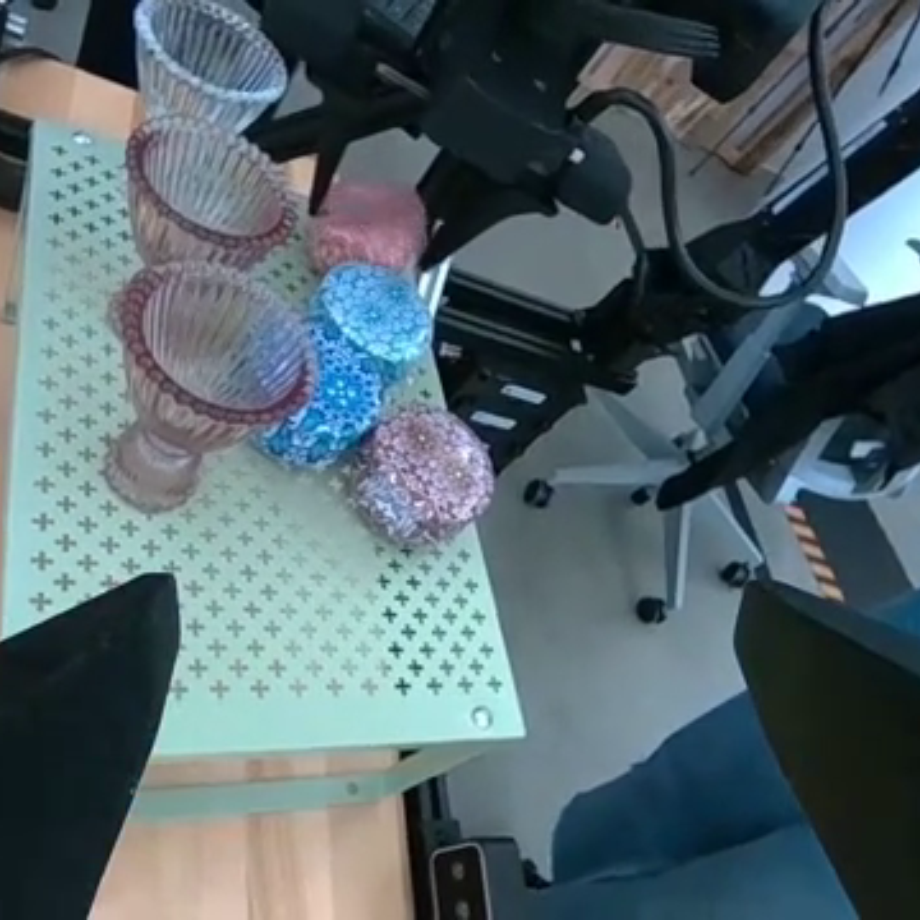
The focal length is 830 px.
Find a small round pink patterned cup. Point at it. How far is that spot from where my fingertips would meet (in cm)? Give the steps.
Where the fingertips would meet: pixel (454, 613), depth ≈ 11.0 cm
Small round pink patterned cup: pixel (213, 336), depth ≈ 28.5 cm
Ahead = object depth - fingertip depth = 28.5 - 11.0 = 17.5 cm
Right of the fingertips ≈ -6.7 cm
Down from the fingertips ≈ -6.5 cm
Distance = √(ahead² + right² + down²) = √(17.5² + (-6.7)² + (-6.5)²) = 19.8 cm
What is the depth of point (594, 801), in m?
1.193
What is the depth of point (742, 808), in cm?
89.3
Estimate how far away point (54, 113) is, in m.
0.615
